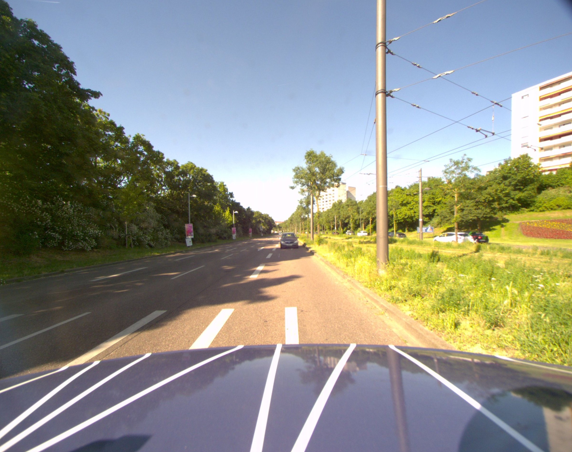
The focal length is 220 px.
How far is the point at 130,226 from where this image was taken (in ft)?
68.6

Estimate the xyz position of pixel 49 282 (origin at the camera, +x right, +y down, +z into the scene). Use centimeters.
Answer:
(-958, 227, 845)

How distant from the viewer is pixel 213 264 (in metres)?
12.0

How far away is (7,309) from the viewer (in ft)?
16.9

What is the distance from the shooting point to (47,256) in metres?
12.3

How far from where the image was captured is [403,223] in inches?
2269

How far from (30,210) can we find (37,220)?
76cm

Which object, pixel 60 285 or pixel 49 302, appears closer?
pixel 49 302

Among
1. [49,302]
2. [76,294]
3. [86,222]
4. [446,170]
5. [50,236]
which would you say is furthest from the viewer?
[446,170]

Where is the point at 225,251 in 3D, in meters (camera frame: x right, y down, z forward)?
(-5.89, 2.48, 20.82)

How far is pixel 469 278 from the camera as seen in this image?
579 cm

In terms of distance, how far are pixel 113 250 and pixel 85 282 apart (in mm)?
10682

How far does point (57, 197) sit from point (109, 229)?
455 cm

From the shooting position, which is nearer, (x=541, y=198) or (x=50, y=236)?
(x=50, y=236)

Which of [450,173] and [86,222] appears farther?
[450,173]

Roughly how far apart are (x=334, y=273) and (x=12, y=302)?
385 inches

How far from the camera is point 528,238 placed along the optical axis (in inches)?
1140

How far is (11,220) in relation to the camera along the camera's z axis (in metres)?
11.5

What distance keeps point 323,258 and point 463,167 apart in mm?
16877

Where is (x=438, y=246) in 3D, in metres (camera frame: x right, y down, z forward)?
(12.01, 1.65, 17.64)

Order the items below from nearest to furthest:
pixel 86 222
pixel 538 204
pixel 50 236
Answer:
1. pixel 50 236
2. pixel 86 222
3. pixel 538 204

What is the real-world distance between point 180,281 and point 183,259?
7.93 meters

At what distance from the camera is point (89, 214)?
16.4m
